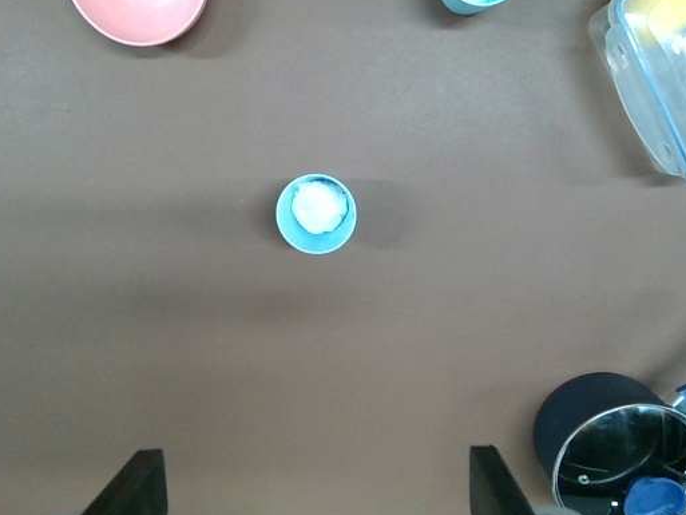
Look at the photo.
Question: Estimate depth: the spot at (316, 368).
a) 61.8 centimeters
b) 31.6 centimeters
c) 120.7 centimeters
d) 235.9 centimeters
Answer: a

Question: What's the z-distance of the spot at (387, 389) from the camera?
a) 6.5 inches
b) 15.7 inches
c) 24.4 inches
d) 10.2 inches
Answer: c

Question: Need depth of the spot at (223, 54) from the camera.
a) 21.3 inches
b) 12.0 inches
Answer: a

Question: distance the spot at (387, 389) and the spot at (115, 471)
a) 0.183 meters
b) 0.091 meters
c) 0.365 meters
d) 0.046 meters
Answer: c

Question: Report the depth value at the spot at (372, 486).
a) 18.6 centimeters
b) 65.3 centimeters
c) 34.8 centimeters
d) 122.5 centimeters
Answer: b

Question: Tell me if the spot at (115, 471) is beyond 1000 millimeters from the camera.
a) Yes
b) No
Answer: b

